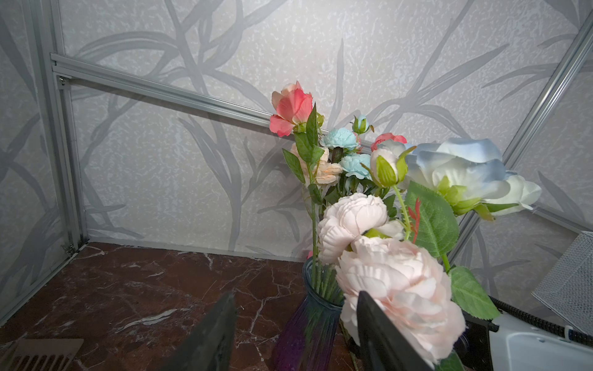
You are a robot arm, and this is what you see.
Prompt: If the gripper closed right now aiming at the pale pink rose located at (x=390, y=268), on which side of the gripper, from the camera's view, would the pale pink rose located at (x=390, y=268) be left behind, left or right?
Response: Right

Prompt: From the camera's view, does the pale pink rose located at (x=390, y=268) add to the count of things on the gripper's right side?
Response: Yes

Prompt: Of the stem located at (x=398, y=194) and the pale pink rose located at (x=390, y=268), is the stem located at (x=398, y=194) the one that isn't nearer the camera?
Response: Yes

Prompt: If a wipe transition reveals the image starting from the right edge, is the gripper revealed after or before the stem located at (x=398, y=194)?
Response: After

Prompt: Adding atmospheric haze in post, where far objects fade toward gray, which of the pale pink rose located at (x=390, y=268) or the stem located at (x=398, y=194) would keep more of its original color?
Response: The pale pink rose

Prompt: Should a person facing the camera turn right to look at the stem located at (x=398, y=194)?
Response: No

